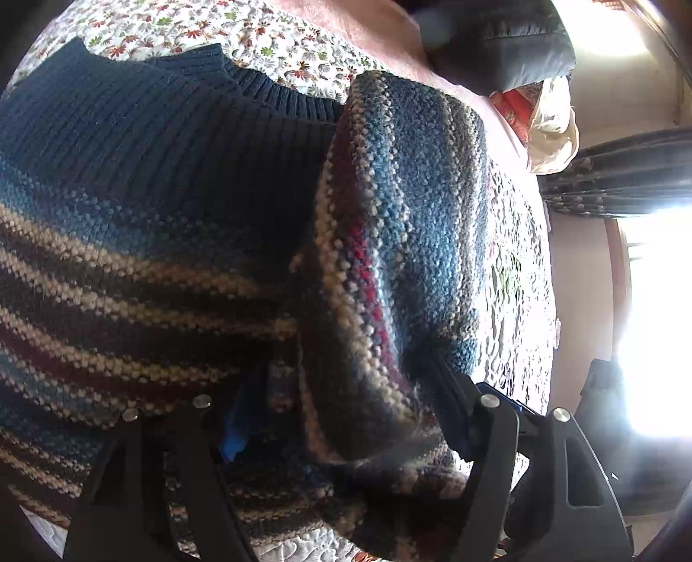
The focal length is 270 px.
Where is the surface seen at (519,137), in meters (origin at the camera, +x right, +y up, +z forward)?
(0.433, 0.371, 0.493)

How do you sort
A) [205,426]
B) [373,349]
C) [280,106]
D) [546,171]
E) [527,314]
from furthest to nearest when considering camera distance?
1. [546,171]
2. [527,314]
3. [280,106]
4. [373,349]
5. [205,426]

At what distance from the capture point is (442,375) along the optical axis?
86 mm

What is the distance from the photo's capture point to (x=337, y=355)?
0.266 ft

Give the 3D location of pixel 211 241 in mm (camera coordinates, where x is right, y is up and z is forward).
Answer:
(-62, 19, 109)

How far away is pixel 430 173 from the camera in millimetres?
98

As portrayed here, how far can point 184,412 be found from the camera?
63 mm

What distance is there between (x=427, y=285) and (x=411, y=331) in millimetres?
18

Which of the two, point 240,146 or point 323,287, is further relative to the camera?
point 240,146

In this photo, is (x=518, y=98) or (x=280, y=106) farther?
(x=518, y=98)

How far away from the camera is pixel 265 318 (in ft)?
0.399

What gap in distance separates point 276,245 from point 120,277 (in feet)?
0.255

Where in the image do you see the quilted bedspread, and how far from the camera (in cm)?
[515,268], 33.8 cm

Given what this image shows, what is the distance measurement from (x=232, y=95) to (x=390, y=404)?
0.574ft

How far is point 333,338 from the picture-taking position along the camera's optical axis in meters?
0.082

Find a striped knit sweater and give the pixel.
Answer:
(130, 242)

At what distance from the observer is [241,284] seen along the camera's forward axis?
11.6 centimetres

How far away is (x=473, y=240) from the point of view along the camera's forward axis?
107 millimetres

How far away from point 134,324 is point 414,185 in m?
0.130
